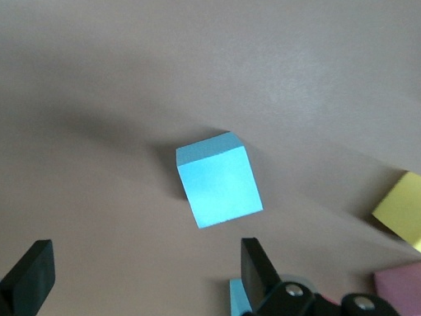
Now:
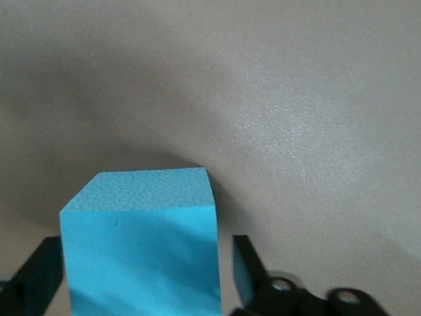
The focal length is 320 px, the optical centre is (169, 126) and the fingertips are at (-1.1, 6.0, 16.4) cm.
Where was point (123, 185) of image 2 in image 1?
[195, 149]
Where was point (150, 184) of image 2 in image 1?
[208, 145]
